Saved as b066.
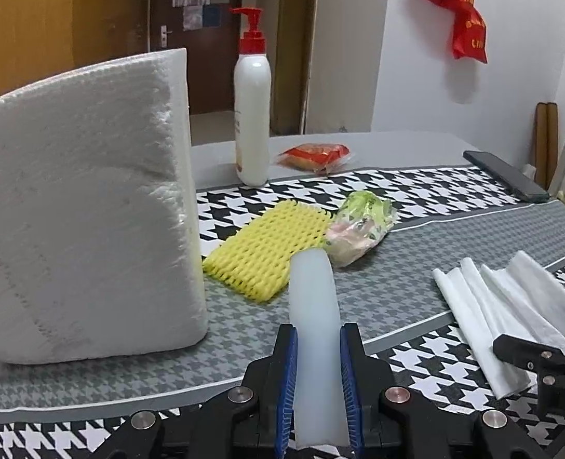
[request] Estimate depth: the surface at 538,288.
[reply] 196mm
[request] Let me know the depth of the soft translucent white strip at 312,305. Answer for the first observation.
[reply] 131mm
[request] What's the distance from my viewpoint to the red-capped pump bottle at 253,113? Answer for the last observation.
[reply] 314mm
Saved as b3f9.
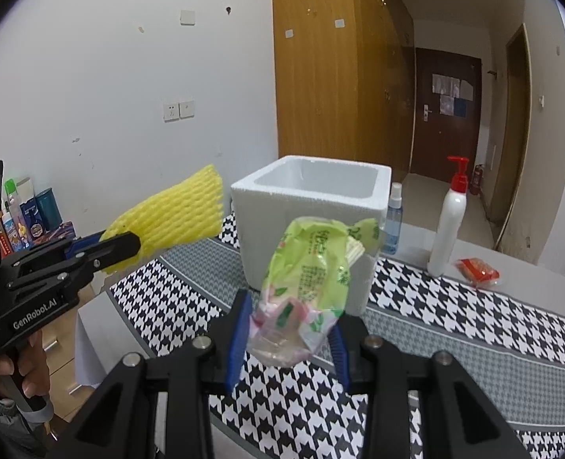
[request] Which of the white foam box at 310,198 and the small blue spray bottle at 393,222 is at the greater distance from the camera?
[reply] the small blue spray bottle
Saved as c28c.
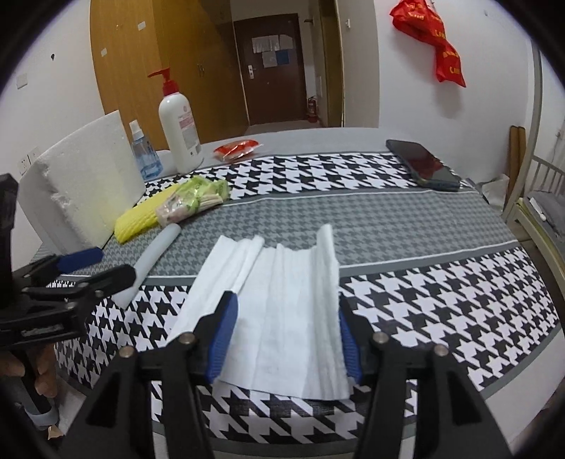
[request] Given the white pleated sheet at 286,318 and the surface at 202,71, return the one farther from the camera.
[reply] the surface at 202,71
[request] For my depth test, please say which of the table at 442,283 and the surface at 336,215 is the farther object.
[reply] the surface at 336,215
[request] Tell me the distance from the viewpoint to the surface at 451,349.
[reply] 101mm
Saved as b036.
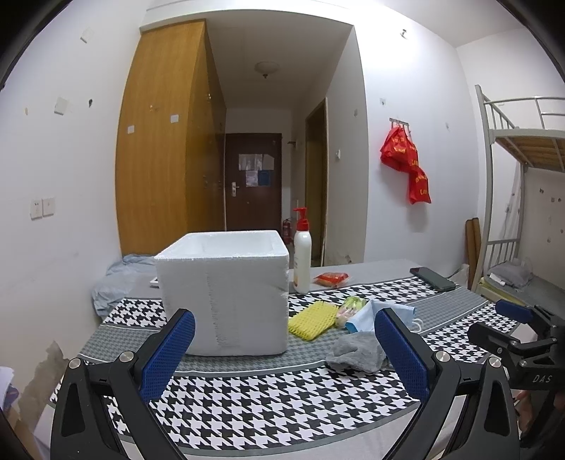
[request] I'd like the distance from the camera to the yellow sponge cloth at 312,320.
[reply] 370mm
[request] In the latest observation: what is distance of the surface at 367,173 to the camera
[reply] 1429mm
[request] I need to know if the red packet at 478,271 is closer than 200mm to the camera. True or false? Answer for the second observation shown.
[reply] false
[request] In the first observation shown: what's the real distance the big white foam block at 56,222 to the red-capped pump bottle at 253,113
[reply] 239mm
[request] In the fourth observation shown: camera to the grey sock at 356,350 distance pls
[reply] 262mm
